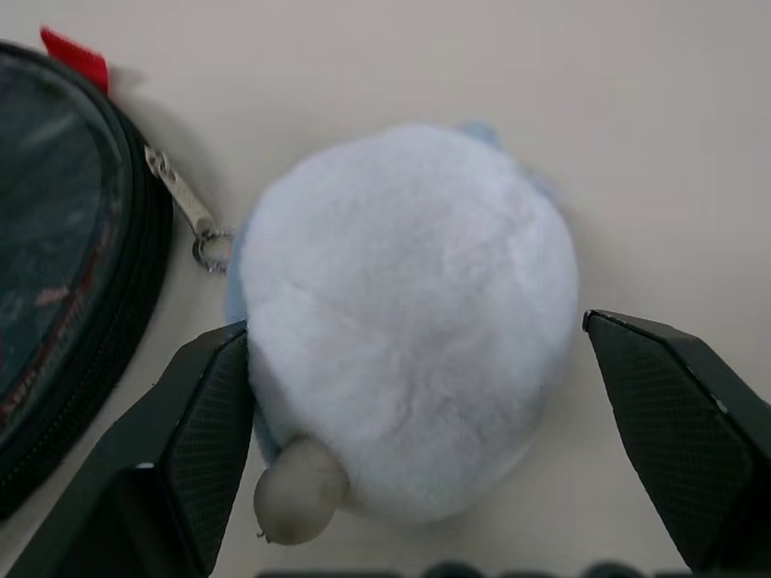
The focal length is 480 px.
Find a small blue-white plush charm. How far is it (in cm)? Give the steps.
Position in the image: (405, 273)
Endpoints: (380, 134), (434, 519)
Size in pixels = √((434 - 380)² + (519 - 134)²) = 389 px
Real size ≈ 7.7 cm
Depth = focal length · real size / size in pixels = 480 · 7.7 / 389 = 9.5 cm
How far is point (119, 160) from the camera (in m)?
0.15
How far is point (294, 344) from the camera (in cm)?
8.2
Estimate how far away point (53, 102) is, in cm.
16.3
